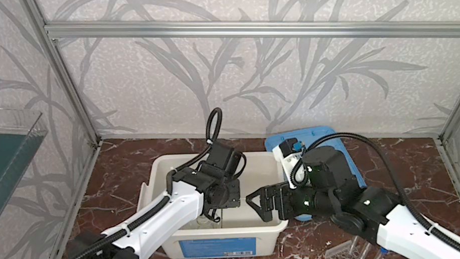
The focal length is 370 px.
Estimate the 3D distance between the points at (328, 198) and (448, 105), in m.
0.820
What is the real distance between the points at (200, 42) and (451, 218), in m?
0.858
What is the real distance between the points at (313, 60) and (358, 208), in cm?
63.1
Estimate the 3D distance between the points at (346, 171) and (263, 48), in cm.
57.4
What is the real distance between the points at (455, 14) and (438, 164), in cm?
44.4
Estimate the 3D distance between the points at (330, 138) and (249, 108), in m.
0.551
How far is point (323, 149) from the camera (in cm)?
61.7
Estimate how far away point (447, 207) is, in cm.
106.4
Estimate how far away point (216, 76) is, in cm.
110.6
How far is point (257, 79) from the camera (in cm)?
111.7
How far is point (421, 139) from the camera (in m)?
1.272
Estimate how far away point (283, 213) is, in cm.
68.0
